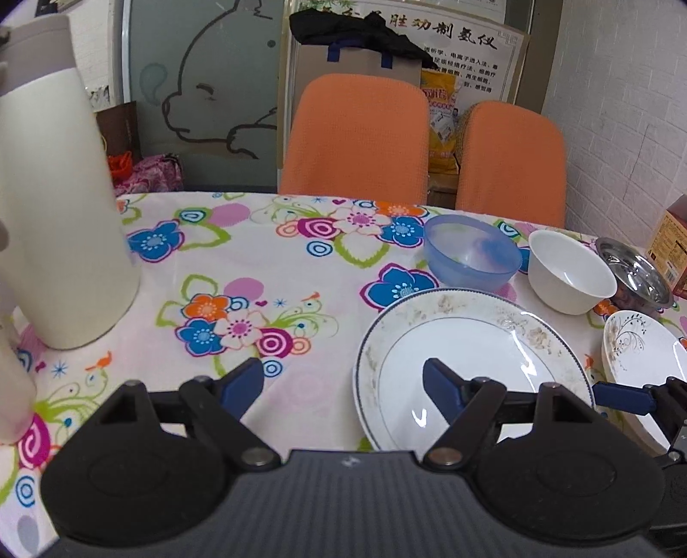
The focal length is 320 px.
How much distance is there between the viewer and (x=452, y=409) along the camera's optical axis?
4.38 inches

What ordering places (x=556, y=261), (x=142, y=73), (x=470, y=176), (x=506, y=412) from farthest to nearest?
(x=142, y=73) → (x=470, y=176) → (x=556, y=261) → (x=506, y=412)

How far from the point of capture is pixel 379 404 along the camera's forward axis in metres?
0.185

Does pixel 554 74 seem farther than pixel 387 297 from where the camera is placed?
Yes

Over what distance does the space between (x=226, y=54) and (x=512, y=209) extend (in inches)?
48.37

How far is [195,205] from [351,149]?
48.8 centimetres

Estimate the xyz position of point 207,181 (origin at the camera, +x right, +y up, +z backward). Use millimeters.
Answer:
(-696, 491, -1341)

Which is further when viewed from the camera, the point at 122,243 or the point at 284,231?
the point at 284,231

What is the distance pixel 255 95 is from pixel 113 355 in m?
1.271

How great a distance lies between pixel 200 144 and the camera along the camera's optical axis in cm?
122.7

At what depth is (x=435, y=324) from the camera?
0.240 meters

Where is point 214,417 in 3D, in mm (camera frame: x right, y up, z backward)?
(-37, -35, -73)

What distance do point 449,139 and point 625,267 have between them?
91.4cm

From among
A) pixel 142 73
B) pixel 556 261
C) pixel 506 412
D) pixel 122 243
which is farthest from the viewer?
pixel 142 73

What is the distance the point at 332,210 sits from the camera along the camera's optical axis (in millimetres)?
388

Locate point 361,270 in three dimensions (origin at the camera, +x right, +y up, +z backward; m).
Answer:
(0.006, 0.014, -0.304)

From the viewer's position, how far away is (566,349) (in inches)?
8.19

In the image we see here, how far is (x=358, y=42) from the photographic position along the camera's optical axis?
0.808m

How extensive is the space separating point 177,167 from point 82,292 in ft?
4.082

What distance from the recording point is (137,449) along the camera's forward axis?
0.169 feet

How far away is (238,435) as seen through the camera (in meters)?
0.067

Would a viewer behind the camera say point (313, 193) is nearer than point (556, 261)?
No

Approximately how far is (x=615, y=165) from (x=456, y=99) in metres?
0.674
